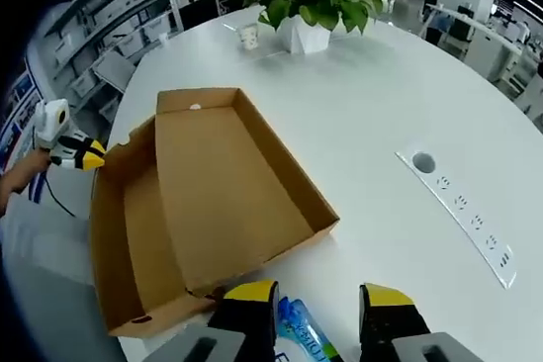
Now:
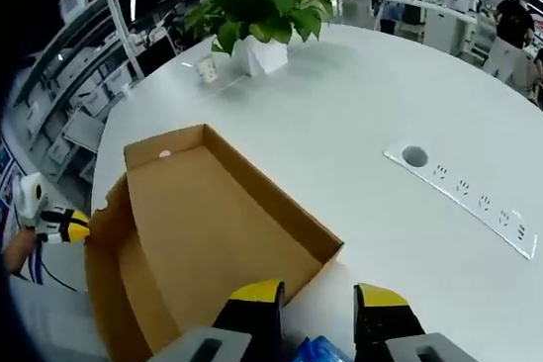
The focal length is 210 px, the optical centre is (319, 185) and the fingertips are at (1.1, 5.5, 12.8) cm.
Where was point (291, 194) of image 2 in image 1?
[305, 167]
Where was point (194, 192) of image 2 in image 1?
[218, 146]
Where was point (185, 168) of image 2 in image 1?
[211, 124]
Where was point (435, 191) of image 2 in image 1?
[434, 199]
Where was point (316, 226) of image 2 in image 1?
[319, 201]
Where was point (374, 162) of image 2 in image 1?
[385, 159]
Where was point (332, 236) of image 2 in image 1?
[331, 212]
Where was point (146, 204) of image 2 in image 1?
[172, 147]
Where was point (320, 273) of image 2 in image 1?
[311, 240]
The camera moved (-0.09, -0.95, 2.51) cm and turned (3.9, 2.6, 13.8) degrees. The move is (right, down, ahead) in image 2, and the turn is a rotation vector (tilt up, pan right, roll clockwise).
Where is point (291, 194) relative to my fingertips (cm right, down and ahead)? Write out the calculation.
Match in image 1: (305, 167)
Lens distortion: small
Corrected for the turn = (305, 167) rotated by (-3.9, -2.6, -13.8) degrees = (293, 186)
Parallax in y = 186 - 194 = -8 px, too small to triangulate
Estimated depth ≈ 27.6 cm
Right of the camera = (x - centre x) × depth / focal length = (291 - 319) × 27.6 / 210 = -3.7 cm
Down from the camera = (y - centre y) × depth / focal length = (194 - 185) × 27.6 / 210 = 1.2 cm
Offset = (right, down, depth) - fingertips = (-3.7, 1.2, 27.6) - (1.1, 5.5, 12.8) = (-4.8, -4.3, 14.8) cm
If I closed now, would that point be between the fingertips? no
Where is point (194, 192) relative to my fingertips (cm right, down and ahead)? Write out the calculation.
Match in image 1: (218, 146)
Lens distortion: too large to triangulate
Estimated depth ≈ 23.7 cm
Right of the camera ≈ -16.2 cm
Down from the camera ≈ 0.8 cm
Offset = (right, down, depth) - fingertips = (-16.2, 0.8, 23.7) - (1.1, 5.5, 12.8) = (-17.3, -4.7, 10.9) cm
If I closed now, would that point be between the fingertips? no
